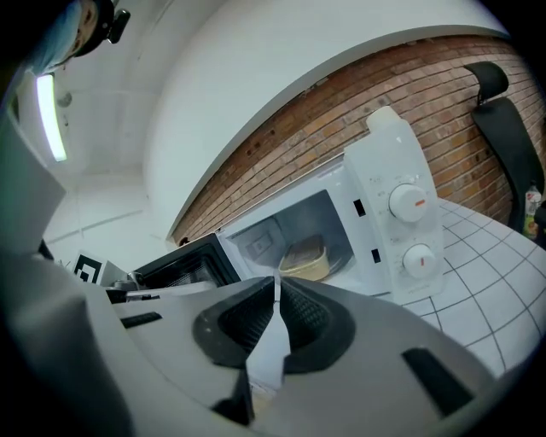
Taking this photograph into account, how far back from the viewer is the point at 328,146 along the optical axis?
0.531m

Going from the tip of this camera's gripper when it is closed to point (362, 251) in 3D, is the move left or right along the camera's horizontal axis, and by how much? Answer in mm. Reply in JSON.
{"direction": "right", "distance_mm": 139}

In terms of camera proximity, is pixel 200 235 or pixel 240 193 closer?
pixel 240 193

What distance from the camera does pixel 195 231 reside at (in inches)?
56.25

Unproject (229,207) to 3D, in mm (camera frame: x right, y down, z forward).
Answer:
(-357, -63, 981)

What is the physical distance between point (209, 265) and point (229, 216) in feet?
2.490

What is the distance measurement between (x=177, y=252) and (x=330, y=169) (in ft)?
1.121

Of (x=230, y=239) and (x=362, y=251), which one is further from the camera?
(x=230, y=239)

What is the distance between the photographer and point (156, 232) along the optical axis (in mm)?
1930

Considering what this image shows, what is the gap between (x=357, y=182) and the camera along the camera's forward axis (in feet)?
0.475

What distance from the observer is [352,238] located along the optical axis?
0.572 feet

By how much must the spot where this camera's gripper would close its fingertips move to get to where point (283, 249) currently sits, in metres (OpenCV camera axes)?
(0.041, 0.086, 0.412)

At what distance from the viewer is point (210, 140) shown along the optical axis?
2.335ft

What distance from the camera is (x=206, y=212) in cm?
117.2

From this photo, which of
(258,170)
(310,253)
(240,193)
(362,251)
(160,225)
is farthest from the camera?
(160,225)

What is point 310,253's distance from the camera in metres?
0.283

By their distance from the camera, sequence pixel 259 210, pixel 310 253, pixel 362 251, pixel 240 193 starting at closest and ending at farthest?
pixel 362 251, pixel 259 210, pixel 310 253, pixel 240 193

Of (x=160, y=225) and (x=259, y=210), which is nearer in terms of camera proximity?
(x=259, y=210)

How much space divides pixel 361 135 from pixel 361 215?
0.518 metres

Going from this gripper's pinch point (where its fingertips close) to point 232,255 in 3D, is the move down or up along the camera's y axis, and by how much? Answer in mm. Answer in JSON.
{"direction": "down", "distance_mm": 55}

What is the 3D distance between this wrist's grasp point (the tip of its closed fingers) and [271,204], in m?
0.141

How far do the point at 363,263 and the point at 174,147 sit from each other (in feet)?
5.225

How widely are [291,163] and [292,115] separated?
255mm

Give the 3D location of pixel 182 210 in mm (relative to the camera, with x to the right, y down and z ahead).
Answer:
(-1018, -59, 1247)

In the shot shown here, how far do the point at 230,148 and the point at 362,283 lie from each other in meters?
0.854

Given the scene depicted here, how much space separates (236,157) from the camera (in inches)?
31.88

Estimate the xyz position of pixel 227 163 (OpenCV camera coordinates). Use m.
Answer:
(-0.348, -0.380, 0.866)
